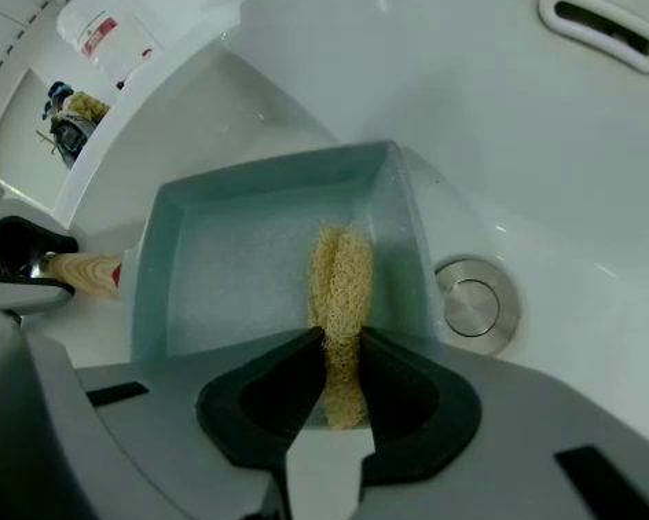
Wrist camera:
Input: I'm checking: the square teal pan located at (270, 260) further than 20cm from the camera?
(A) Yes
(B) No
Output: B
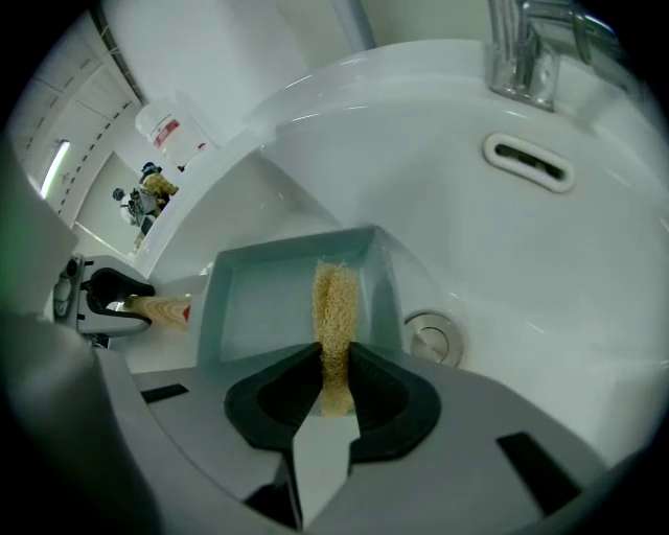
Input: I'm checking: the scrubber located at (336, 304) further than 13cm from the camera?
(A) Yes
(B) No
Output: B
